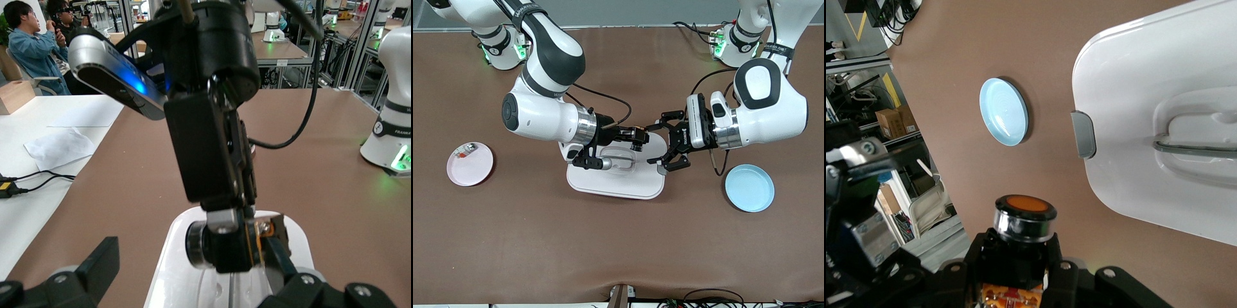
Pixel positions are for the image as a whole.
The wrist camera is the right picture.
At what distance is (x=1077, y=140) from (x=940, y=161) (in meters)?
0.942

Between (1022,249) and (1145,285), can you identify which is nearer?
(1022,249)

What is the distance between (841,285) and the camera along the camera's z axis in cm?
26.0

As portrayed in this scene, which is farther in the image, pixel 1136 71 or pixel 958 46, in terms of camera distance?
pixel 958 46

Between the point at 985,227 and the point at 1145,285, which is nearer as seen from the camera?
the point at 1145,285

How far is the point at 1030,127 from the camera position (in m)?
0.633

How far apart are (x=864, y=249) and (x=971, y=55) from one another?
584mm

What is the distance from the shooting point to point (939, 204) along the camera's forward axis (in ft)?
6.087

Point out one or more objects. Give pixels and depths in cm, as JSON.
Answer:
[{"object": "grey side clasp", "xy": [1084, 135], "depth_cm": 32.8}]

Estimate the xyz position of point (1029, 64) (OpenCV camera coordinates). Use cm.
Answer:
(-0.9, -20.2, 55.4)

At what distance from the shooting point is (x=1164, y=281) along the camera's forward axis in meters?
0.527

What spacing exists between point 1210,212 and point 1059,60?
0.369 meters

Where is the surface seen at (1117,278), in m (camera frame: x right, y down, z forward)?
(0.035, 0.052, 0.103)

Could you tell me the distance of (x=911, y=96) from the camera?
3.558 ft

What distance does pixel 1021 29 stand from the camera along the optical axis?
53.1 cm

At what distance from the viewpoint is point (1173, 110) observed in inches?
9.68

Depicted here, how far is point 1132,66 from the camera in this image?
0.834ft

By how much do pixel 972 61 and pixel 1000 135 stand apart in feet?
0.724
